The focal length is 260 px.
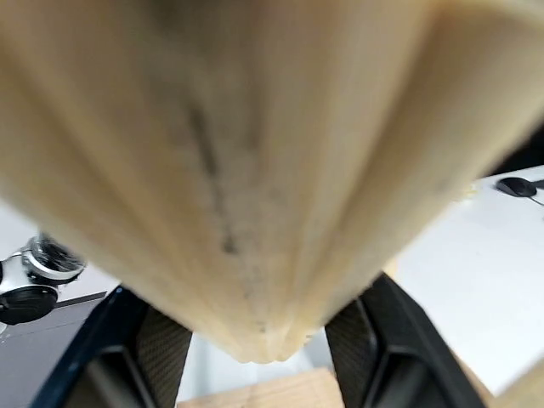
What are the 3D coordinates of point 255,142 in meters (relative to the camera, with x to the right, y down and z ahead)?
(-0.001, -0.012, 0.039)

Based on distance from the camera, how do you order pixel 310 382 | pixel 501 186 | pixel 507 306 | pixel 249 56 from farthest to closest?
pixel 501 186 → pixel 507 306 → pixel 310 382 → pixel 249 56

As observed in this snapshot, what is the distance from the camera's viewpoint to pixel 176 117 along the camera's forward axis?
1.56 inches

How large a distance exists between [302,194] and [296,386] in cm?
29.0

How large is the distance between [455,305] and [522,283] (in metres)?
0.12

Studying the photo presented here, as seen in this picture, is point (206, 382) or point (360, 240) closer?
point (360, 240)

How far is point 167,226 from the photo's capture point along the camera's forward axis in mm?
43

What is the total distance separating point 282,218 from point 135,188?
2.4 cm

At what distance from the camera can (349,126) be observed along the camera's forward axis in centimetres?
3.9

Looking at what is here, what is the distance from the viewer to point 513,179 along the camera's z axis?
2.232ft

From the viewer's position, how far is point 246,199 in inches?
1.64

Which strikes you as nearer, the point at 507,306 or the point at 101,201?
the point at 101,201

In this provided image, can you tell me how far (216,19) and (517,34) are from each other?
0.05 metres

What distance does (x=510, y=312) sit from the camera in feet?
1.12

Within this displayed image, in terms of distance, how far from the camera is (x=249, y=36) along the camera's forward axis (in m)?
0.04

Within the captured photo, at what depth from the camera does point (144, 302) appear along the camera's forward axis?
52mm

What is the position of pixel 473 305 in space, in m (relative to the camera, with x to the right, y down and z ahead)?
(0.294, 0.121, 0.361)

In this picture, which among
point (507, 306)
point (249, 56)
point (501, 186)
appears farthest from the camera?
point (501, 186)

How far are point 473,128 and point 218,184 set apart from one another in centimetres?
4.3

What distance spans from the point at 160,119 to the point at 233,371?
34.2cm

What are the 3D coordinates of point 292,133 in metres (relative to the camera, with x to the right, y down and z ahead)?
(0.004, -0.013, 0.039)

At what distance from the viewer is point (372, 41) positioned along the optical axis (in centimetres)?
3.7

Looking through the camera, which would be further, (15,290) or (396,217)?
(15,290)
